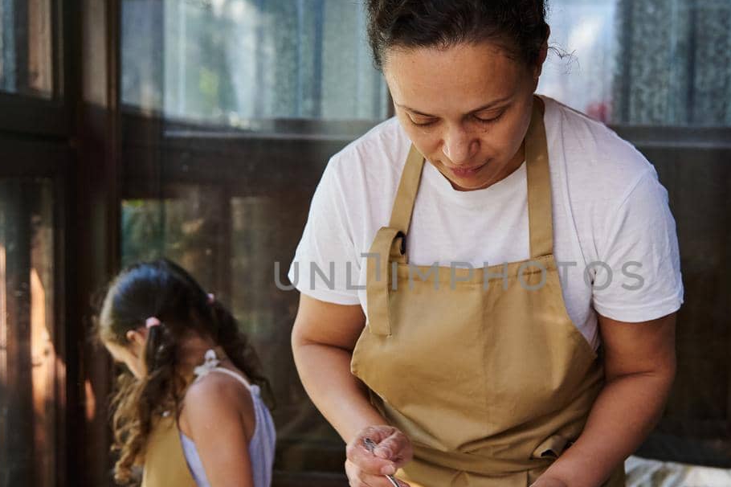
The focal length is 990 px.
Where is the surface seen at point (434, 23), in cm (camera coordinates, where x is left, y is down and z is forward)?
(-11, -33, 151)

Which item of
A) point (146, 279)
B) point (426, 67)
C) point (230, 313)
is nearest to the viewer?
point (426, 67)

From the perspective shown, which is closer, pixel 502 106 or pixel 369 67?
pixel 502 106

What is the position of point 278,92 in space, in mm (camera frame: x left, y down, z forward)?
(269, -471, 3160)

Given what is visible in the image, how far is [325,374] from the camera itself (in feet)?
6.08

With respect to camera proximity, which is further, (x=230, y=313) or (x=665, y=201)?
(x=230, y=313)

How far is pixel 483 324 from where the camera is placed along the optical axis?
1.70 meters

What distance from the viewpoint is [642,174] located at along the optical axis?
5.54 ft

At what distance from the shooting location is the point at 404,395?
5.86 feet

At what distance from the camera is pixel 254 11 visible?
3157 millimetres

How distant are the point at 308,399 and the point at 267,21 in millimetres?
1191

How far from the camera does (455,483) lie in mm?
1786

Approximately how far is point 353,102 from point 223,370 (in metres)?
1.07

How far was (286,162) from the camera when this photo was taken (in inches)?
125

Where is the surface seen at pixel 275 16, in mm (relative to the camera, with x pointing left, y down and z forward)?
(277, -706, 3148)

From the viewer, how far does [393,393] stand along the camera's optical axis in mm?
1792

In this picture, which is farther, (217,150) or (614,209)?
(217,150)

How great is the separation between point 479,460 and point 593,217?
1.58 ft

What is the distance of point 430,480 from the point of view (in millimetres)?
1804

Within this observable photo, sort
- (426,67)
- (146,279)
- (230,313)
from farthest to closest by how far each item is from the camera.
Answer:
(230,313), (146,279), (426,67)

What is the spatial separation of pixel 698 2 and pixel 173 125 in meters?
1.67

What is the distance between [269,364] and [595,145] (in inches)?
67.9

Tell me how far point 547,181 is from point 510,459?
503mm
